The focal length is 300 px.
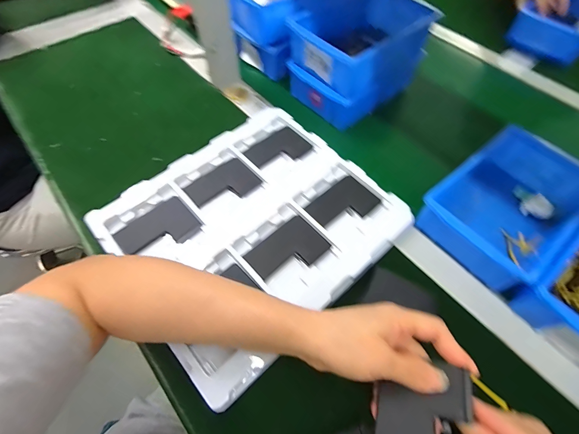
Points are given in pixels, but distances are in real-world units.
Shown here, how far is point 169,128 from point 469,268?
18.77 inches

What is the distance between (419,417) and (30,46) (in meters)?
0.88

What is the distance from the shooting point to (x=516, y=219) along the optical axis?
0.41 metres

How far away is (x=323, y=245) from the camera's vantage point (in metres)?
0.37

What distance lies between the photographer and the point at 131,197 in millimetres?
392

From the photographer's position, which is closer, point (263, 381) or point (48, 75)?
point (263, 381)

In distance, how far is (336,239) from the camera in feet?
1.22

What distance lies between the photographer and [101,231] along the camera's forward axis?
1.198 feet

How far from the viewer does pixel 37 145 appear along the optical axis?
455 millimetres

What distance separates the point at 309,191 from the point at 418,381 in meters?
0.25

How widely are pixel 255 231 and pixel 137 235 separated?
0.486 feet

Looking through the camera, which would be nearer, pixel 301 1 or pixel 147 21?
pixel 301 1

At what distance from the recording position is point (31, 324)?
0.687 feet

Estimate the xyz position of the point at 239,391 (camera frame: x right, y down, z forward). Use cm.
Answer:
(-4.8, 16.7, 28.5)

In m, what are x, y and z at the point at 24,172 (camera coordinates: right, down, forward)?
(-0.561, -0.095, 0.627)

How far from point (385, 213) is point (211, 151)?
0.26 m

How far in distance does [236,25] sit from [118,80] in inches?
9.50

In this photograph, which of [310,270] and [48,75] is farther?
[48,75]

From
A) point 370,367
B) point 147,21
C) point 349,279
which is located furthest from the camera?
point 147,21

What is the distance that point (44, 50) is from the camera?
23.37 inches

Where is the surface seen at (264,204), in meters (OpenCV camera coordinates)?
(-0.033, -0.016, 0.394)

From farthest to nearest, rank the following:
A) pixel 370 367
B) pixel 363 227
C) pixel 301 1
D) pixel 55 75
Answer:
1. pixel 55 75
2. pixel 301 1
3. pixel 363 227
4. pixel 370 367

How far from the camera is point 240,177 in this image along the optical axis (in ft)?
1.38
